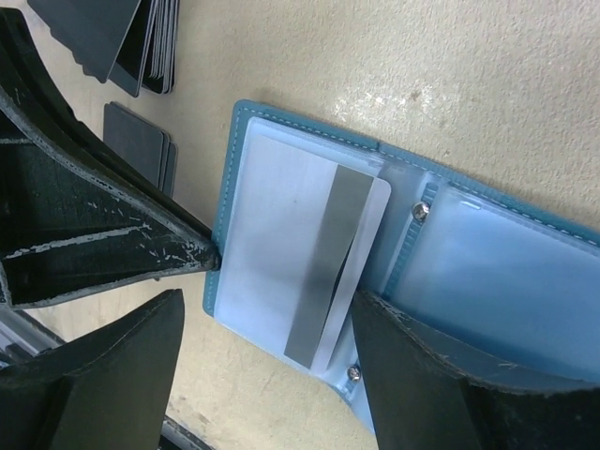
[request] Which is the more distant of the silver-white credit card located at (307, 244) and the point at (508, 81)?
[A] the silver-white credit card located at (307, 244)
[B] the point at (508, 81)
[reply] [A] the silver-white credit card located at (307, 244)
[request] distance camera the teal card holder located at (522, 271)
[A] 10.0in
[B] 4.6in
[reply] [B] 4.6in
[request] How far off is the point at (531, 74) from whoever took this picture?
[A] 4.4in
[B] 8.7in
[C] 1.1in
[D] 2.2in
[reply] [A] 4.4in
